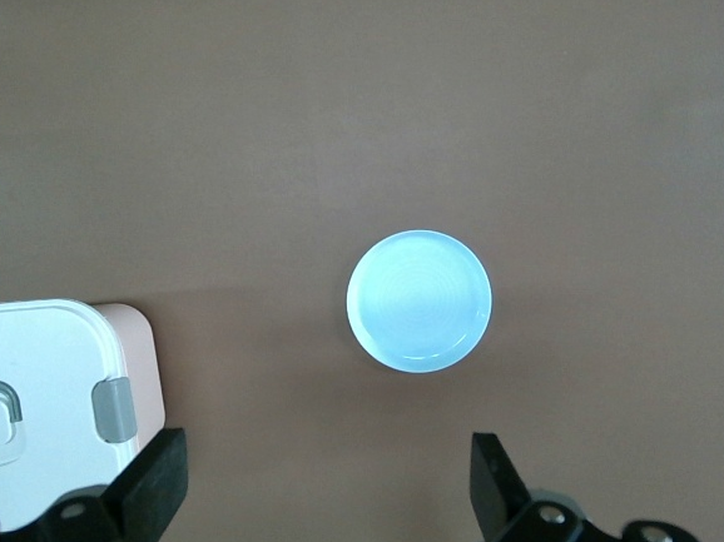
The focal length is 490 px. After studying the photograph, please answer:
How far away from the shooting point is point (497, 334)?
0.635 meters

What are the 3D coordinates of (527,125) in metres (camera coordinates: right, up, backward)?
(0.210, 0.183, -0.607)

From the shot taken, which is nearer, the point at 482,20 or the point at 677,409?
the point at 482,20

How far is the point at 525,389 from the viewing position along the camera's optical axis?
64.2 cm

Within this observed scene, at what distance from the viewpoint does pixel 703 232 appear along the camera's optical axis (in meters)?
0.617

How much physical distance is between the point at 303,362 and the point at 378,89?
14.34 inches

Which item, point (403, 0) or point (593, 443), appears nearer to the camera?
point (403, 0)

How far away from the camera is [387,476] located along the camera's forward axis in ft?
2.156

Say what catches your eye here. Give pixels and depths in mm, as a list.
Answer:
- blue plate (418, 301): 627 mm

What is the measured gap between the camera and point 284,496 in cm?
66.2

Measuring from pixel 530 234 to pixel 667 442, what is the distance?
0.341 meters

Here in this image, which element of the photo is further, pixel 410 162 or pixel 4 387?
pixel 410 162

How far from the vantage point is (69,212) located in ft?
2.054

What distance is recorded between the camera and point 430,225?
62.2 centimetres

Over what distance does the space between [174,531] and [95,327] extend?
0.353 metres

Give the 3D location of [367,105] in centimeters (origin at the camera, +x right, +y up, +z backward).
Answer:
(0.7, 20.8, -60.7)

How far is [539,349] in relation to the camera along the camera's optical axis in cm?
63.6

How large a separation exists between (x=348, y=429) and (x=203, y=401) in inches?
7.81
